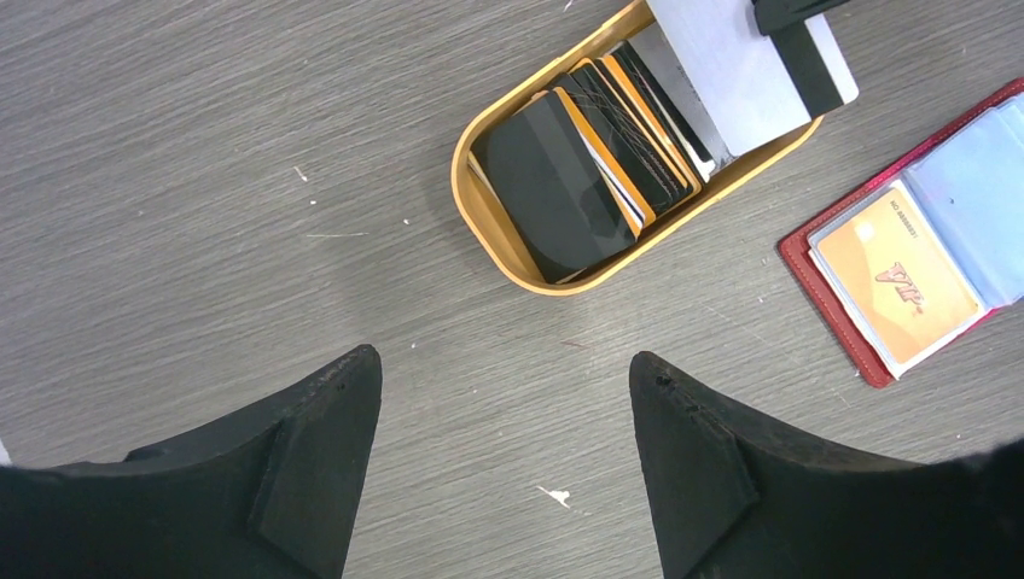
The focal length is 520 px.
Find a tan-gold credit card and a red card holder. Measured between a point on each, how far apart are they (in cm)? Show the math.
Tan-gold credit card: at (897, 276), depth: about 28.6 cm
Red card holder: at (795, 246), depth: about 29.2 cm
Difference across the image: about 5.7 cm
Depth difference = 29.2 - 28.6 = 0.6 cm
Distance = sqrt(difference across the image^2 + depth difference^2) = sqrt(5.7^2 + 0.6^2) = 5.7 cm
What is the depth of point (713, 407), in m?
0.094
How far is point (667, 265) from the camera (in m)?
0.300
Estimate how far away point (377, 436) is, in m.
0.318
